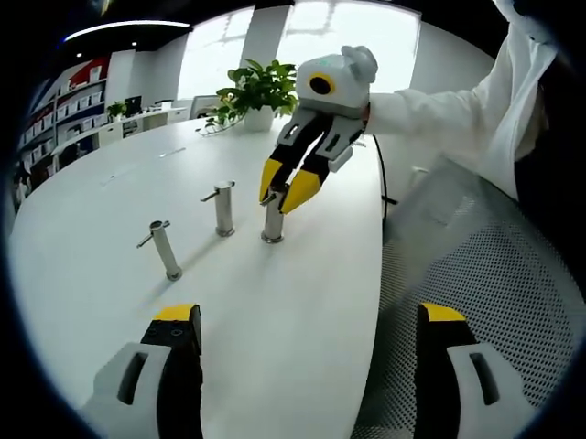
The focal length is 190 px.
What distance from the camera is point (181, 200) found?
0.26 metres

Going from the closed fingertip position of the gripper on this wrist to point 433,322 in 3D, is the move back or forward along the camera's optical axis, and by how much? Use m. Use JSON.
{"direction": "back", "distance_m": 0.040}

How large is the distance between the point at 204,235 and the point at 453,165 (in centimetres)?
37.3

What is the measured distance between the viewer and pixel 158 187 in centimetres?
28.0

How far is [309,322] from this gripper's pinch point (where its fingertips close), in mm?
50

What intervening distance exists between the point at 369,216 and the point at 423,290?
0.18 meters

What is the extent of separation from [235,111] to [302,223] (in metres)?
0.67

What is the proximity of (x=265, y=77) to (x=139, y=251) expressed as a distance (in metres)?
0.86

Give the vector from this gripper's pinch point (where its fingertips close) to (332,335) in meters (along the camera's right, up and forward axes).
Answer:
(0.020, -0.039, 0.033)

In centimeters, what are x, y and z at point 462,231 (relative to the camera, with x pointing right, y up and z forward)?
(19.2, -1.0, 18.0)

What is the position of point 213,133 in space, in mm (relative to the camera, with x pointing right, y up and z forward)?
(-385, 380, 683)

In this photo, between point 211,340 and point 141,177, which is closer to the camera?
point 211,340

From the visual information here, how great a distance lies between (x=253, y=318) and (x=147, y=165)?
0.46 m

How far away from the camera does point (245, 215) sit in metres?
0.27

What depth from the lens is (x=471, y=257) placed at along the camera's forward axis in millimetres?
153

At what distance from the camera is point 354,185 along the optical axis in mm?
449

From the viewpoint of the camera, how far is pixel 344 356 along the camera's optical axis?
0.13 metres

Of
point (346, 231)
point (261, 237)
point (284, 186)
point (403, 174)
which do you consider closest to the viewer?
point (284, 186)

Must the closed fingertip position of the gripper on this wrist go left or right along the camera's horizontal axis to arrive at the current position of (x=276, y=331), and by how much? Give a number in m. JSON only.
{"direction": "left", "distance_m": 0.028}

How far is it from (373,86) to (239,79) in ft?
6.25

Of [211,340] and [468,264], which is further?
[468,264]

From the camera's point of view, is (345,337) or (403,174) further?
(403,174)

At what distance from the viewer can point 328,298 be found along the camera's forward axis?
0.18m

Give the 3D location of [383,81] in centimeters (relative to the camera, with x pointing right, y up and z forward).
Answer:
(93.5, 171.6, 174.3)

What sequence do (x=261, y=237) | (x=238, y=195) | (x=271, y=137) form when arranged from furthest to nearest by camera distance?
(x=271, y=137)
(x=238, y=195)
(x=261, y=237)

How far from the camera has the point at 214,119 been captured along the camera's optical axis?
63.8 centimetres

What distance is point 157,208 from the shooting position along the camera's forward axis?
0.774 ft
